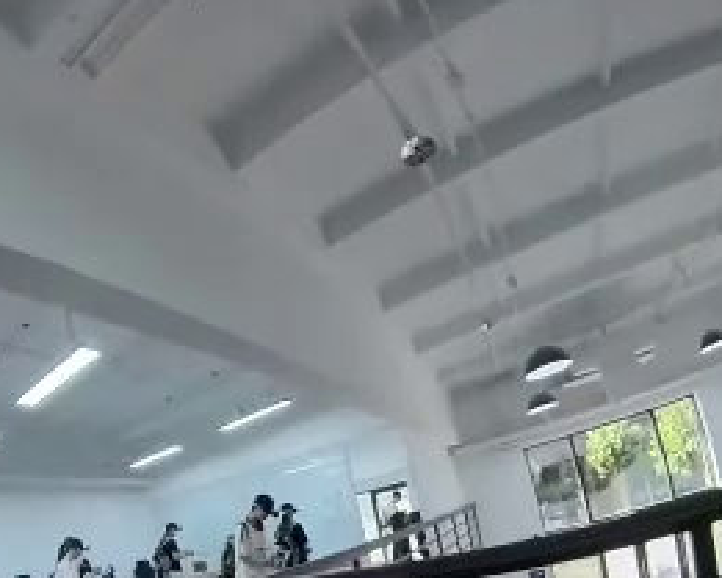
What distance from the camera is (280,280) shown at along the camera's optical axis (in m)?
2.89

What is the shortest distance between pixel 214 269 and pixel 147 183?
1.763 ft

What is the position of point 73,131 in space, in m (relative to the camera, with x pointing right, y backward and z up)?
(-1.153, -1.615, 0.786)

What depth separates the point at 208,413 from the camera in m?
5.72

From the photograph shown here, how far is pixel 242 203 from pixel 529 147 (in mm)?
2700

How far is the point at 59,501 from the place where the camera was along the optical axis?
4509mm

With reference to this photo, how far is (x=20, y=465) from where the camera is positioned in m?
4.11

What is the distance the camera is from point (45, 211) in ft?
4.10

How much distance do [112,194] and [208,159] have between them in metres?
1.18

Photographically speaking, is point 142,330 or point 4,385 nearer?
point 142,330

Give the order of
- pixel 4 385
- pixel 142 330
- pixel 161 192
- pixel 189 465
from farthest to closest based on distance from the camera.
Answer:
1. pixel 189 465
2. pixel 4 385
3. pixel 161 192
4. pixel 142 330

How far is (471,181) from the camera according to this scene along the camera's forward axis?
4.30 m

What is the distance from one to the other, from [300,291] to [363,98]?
4.748 ft

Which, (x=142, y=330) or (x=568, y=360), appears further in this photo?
(x=568, y=360)

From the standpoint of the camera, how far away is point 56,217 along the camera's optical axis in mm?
1289

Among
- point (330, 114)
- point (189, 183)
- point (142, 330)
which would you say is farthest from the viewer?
point (330, 114)

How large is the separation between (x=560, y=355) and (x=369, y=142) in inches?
106.91

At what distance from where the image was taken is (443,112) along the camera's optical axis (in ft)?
11.43

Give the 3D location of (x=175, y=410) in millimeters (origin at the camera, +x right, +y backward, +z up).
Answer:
(-2681, -5607, -1701)

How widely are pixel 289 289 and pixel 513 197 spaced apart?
9.432ft

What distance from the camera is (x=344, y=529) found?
497.0cm

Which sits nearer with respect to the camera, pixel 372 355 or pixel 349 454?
pixel 372 355

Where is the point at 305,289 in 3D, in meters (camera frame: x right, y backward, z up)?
(-0.404, -3.249, 0.008)
